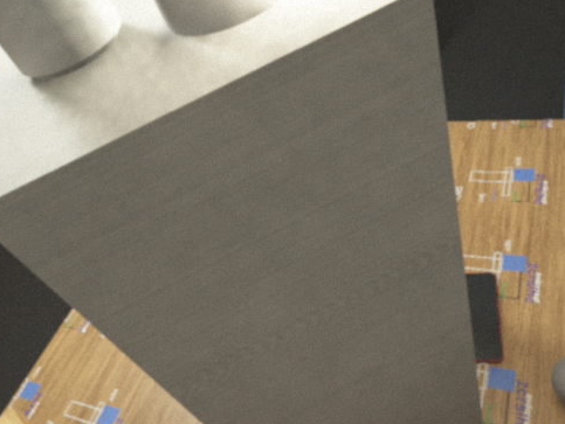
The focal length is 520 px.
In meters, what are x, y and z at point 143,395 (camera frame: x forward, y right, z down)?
(0.894, -0.239, 0.315)

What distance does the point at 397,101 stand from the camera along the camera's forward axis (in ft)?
0.979

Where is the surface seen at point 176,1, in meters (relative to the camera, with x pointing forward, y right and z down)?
(0.292, -0.060, -0.118)

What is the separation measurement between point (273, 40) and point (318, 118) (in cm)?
4.8

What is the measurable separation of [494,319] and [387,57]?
61.4 cm

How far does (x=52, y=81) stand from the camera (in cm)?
32.8

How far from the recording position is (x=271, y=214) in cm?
31.9

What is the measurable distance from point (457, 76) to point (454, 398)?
1863 millimetres

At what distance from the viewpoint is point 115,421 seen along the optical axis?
2.881ft

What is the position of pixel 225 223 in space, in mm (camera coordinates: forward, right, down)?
(311, -34, 7)

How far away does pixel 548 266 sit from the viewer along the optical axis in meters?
0.815

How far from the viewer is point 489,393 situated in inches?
28.27

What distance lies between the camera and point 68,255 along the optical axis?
287 mm

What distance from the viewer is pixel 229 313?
1.192ft

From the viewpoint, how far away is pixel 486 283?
821 millimetres
